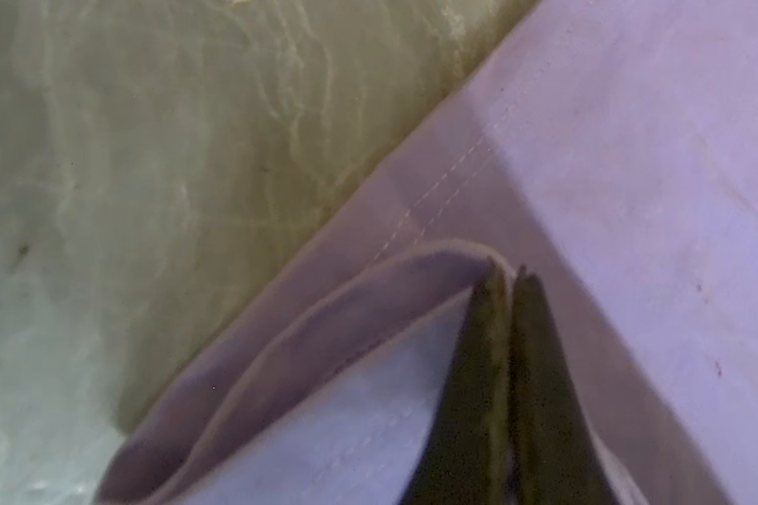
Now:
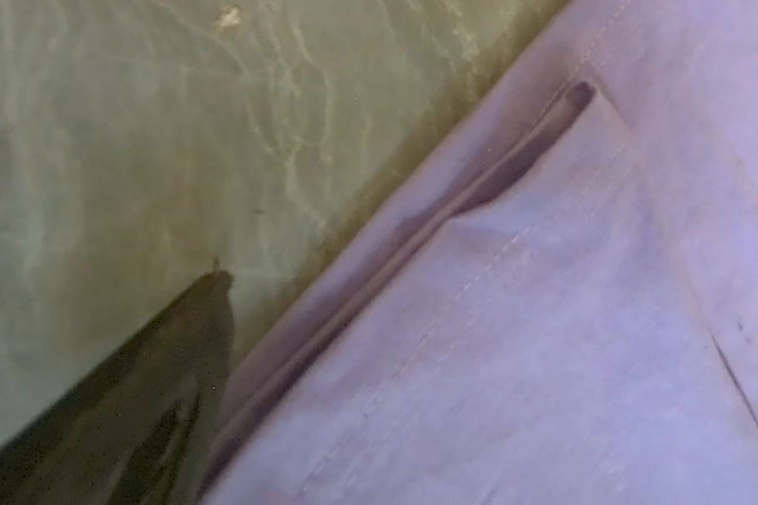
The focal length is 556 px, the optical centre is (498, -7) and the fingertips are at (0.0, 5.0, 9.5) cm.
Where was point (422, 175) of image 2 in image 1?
[412, 142]
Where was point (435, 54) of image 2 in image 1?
[425, 33]
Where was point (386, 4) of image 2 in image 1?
out of view
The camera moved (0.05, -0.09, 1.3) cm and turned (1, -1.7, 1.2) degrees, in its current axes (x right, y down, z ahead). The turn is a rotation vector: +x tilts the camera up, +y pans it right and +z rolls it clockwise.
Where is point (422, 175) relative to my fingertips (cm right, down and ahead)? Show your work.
Same point in image 1: (412, 142)
Lens distortion: small
With the camera's turn undone = (412, 142) rotated by (-1, 1.7, -1.2) degrees = (432, 153)
Shift in y = 153 - 175 = -22 px
Pixels from centre = 153 - (-7) = 160 px
Depth = (focal length * move down - pixels from centre * move ahead) / shift = (556 * (-0.09) - 160 * 1.3) / (-22) = (-50.04 - 208) / (-22) = -258.04 / (-22) = 11.7 cm
Right of the camera ≈ -1.6 cm
Down from the camera ≈ 3.6 cm
From the fingertips = (right, down, depth) - fingertips = (-1.6, 3.6, 11.7) - (0.0, 5.0, 9.5) = (-1.6, -1.4, 2.2) cm
Would closing now pinch that exact spot? no
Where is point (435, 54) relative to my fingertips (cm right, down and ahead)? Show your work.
Same point in image 1: (425, 33)
Lens distortion: small, but non-square pixels can throw off triangulation
Estimated depth ≈ 12.9 cm
Right of the camera = (x - centre x) * depth / focal length = (435 - 498) * 12.9 / 556 = -1.5 cm
Down from the camera = (y - centre y) * depth / focal length = (54 - (-7)) * 12.9 / 556 = 1.4 cm
From the fingertips = (right, down, depth) - fingertips = (-1.5, 1.4, 12.9) - (0.0, 5.0, 9.5) = (-1.5, -3.6, 3.4) cm
Would closing now pinch that exact spot? no
